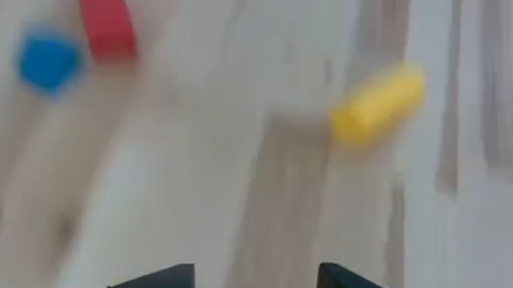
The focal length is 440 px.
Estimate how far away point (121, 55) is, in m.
0.302
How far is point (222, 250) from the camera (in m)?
0.260
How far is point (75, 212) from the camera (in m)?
0.258
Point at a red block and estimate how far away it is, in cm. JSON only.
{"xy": [105, 12], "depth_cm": 30.3}
